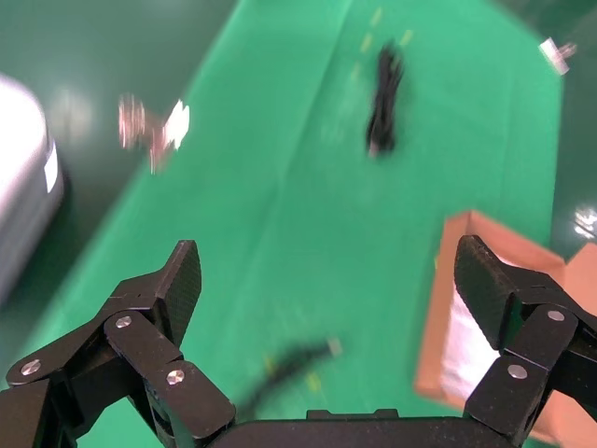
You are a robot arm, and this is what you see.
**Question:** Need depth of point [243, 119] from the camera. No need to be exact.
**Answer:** 20 inches

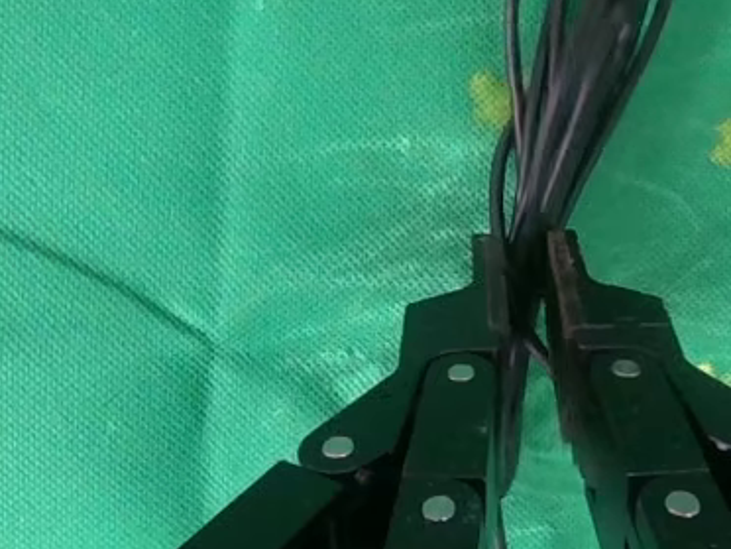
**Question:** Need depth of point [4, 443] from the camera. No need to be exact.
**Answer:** 8 inches

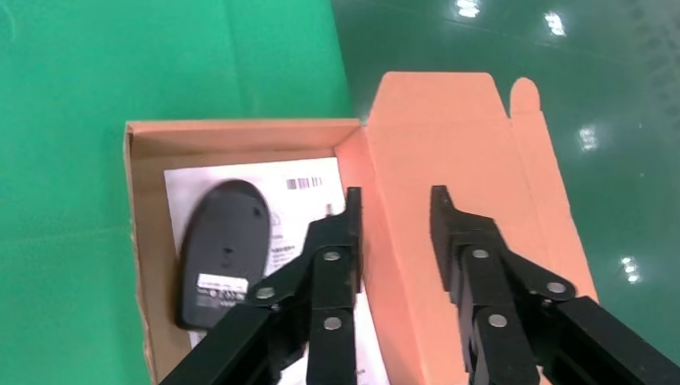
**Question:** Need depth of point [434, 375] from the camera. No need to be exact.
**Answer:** 13 inches

